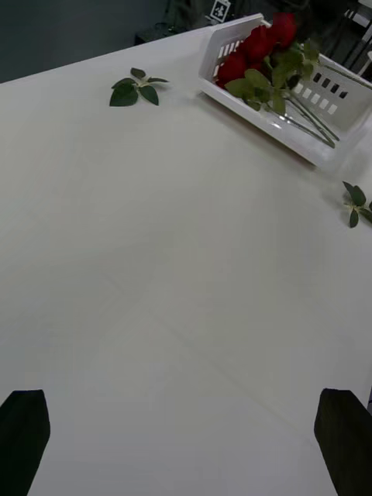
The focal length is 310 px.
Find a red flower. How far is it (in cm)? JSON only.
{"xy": [260, 42], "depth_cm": 64.5}
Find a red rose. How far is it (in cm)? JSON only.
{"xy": [284, 28], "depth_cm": 62.7}
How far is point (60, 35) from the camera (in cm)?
229.0
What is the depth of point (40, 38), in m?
2.200
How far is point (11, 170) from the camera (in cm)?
41.6
